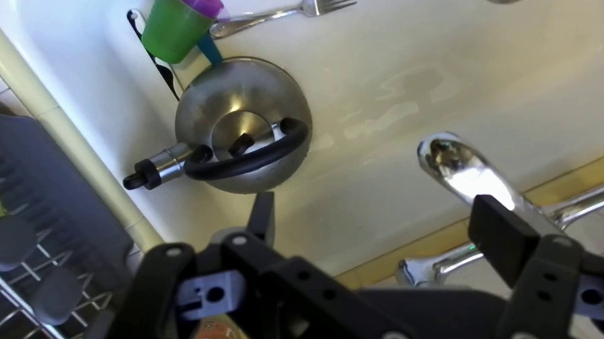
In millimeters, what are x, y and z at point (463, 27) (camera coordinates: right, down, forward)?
(235, -208, 533)

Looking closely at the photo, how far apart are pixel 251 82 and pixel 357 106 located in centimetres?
18.6

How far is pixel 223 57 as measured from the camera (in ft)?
1.764

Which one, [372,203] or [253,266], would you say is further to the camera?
[372,203]

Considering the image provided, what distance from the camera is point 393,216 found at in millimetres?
516

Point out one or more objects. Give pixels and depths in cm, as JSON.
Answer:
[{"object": "green cup", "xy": [175, 28], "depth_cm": 46.3}, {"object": "spout", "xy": [461, 168], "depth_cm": 20.9}, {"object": "fork", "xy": [256, 19], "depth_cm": 51.8}]

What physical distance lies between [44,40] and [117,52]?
0.111 meters

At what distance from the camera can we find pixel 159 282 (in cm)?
9.4

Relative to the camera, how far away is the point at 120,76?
1.624 ft

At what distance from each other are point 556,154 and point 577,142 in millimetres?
29

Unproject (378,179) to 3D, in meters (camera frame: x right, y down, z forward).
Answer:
(0.123, 0.017, 0.589)

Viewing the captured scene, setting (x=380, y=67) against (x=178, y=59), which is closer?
(x=178, y=59)

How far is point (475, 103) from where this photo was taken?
0.568m

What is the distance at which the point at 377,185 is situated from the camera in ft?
1.923

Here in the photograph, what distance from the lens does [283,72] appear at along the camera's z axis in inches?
19.70

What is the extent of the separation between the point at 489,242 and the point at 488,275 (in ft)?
0.973

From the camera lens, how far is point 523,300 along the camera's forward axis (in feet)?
0.269

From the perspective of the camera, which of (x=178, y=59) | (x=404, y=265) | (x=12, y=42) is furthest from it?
(x=178, y=59)
